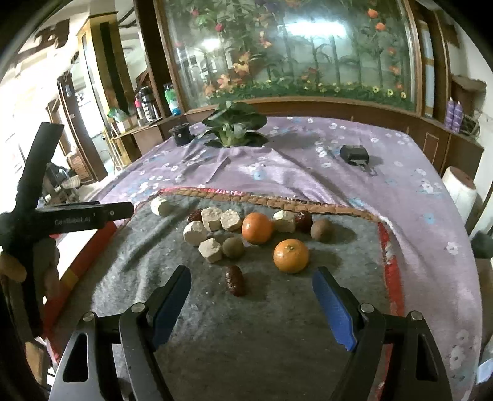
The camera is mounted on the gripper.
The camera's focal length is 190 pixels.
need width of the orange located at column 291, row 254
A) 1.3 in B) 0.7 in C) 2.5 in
A

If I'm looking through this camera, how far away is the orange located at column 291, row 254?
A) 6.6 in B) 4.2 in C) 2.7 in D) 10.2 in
A

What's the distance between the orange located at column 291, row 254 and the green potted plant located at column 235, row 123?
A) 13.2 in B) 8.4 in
A

